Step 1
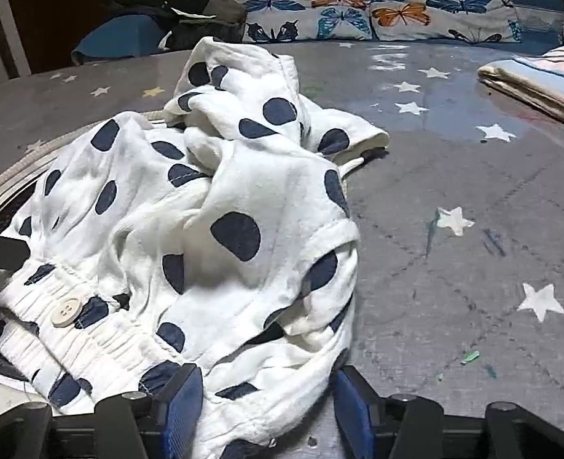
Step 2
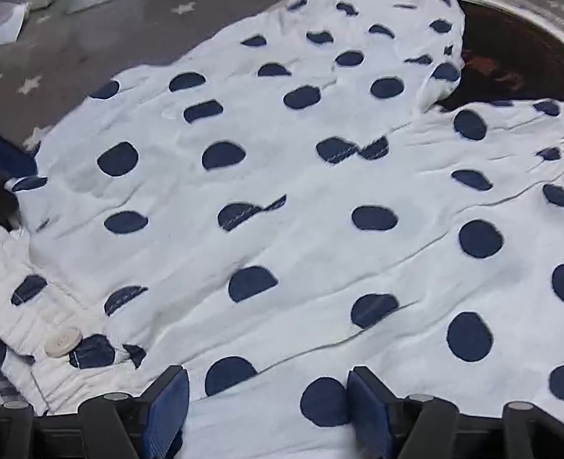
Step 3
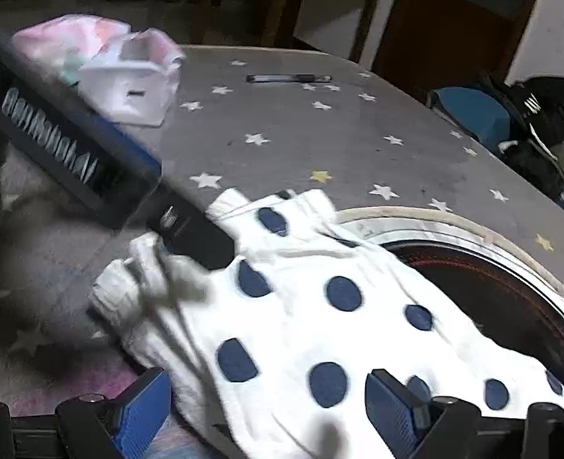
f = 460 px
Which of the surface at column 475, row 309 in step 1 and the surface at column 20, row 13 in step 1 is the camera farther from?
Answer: Probably the surface at column 20, row 13 in step 1.
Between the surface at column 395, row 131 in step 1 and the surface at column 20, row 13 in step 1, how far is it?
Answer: Close to 2742 millimeters.
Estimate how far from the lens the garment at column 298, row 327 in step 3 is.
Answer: It's roughly 200 millimeters from the lens.
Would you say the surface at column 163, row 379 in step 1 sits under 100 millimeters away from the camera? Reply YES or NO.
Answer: NO
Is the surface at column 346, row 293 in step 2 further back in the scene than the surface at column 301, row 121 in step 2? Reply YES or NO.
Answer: NO
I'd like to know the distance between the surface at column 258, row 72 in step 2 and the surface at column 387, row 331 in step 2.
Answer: About 192 millimeters apart.
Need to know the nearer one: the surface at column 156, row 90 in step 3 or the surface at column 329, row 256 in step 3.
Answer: Looks like the surface at column 329, row 256 in step 3.
